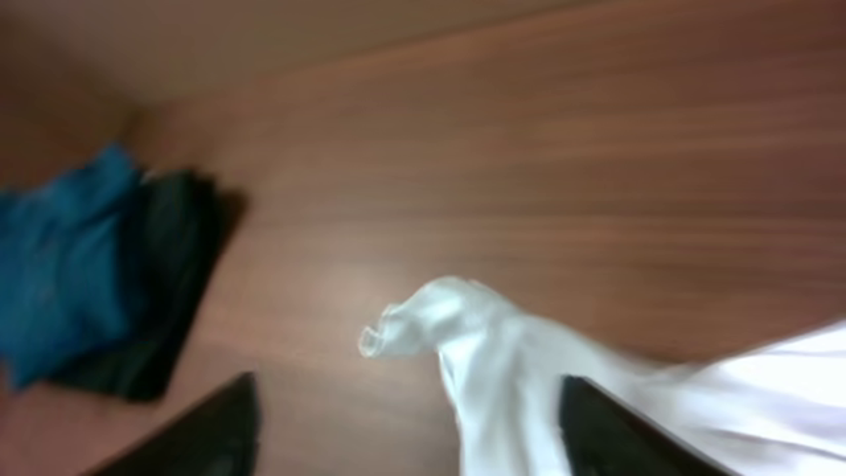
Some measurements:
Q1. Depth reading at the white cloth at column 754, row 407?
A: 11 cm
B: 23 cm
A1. B

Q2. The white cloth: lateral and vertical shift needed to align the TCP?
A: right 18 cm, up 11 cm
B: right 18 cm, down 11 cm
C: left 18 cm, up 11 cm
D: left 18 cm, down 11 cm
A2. B

